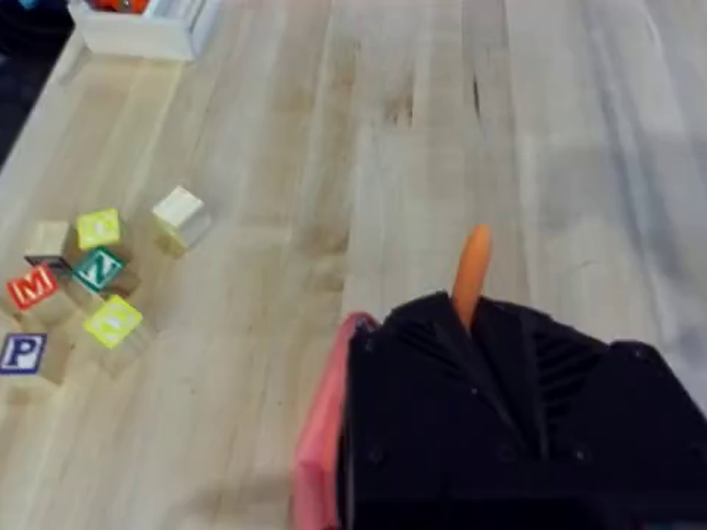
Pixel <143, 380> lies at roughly 37.2 centimetres from the camera.
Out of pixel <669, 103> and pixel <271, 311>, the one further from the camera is pixel <669, 103>.
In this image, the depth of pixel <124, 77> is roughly 52.7 centimetres.
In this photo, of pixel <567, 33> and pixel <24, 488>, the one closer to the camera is pixel <24, 488>.
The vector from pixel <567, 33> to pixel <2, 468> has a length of 60.9 centimetres.
